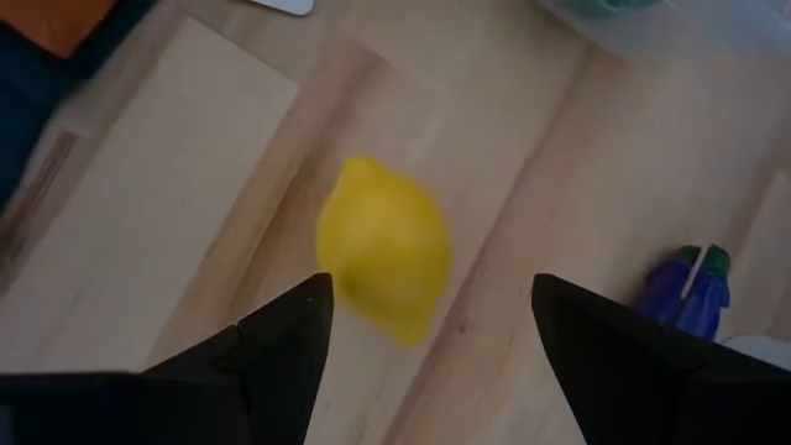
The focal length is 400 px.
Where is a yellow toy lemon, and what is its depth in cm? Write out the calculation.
Position in the image: (383, 239)
Endpoints: (318, 216), (446, 280)
Apparent size = √((446 − 318)² + (280 − 216)²) = 143 px
True size ≈ 5.6 cm
Depth = focal length × true size / apparent size = 400 × 5.6 / 143 = 15.7 cm
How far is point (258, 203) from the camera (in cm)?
14.2
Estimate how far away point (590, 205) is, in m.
0.18
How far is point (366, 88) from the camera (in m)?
0.15
